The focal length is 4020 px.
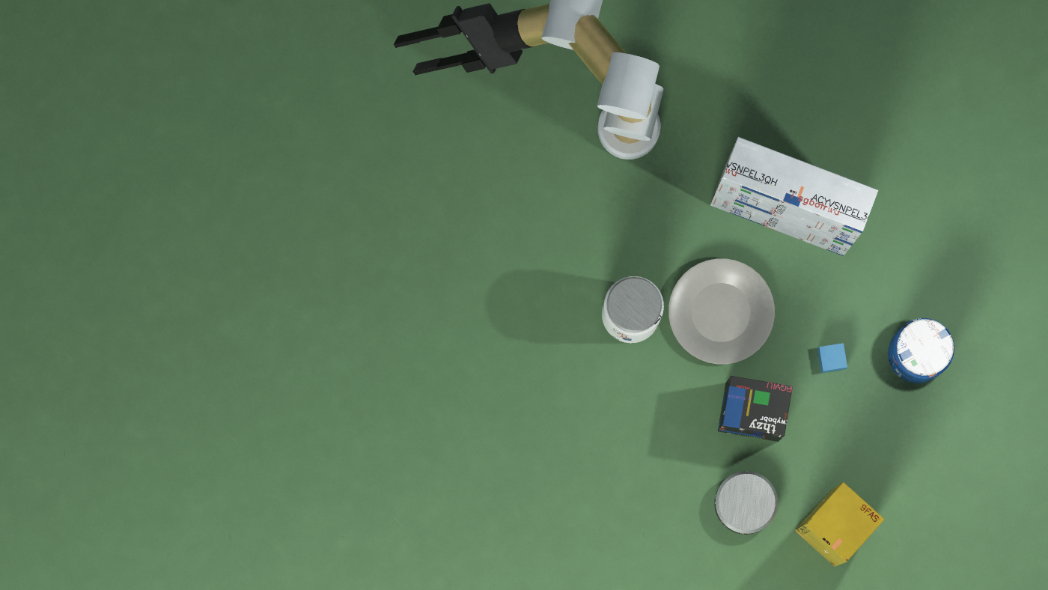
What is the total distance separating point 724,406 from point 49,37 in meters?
1.06

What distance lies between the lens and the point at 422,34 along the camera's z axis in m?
5.34

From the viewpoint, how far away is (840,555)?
17.357 ft

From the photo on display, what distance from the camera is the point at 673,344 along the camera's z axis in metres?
5.51

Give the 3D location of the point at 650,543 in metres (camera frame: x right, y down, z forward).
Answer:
(0.172, 0.338, 5.479)

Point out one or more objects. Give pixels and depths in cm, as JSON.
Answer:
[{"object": "plate", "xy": [721, 311], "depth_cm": 550.7}, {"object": "box", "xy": [839, 524], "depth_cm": 529.4}]

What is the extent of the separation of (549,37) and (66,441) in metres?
0.89

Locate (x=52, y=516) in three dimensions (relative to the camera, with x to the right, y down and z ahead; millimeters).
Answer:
(-642, 302, 5476)

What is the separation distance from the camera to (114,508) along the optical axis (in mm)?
5478

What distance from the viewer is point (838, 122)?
5539 millimetres

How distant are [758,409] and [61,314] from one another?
96.4cm

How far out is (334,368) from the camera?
5.50 meters

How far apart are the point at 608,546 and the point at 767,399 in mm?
309

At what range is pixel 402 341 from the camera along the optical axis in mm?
5504

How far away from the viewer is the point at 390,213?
5522mm
